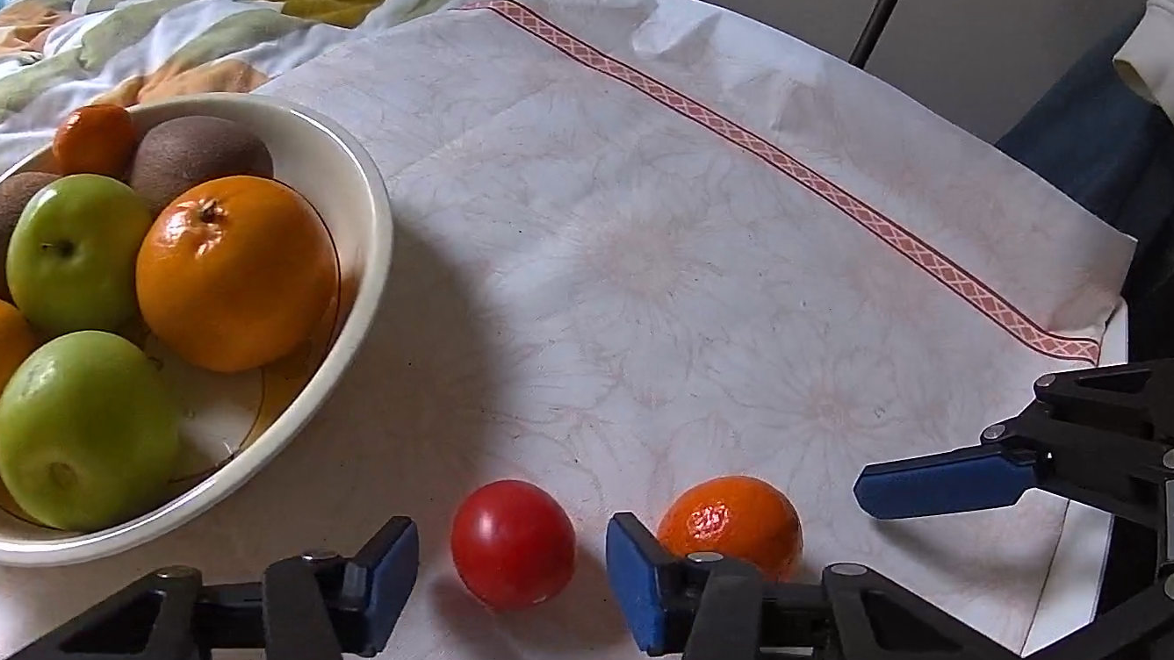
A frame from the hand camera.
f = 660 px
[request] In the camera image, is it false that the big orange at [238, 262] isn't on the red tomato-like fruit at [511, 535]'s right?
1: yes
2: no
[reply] 2
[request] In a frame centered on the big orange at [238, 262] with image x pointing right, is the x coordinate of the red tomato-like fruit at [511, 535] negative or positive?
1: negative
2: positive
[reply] 2
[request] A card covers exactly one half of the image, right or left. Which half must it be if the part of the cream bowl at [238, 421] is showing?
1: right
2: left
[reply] 1
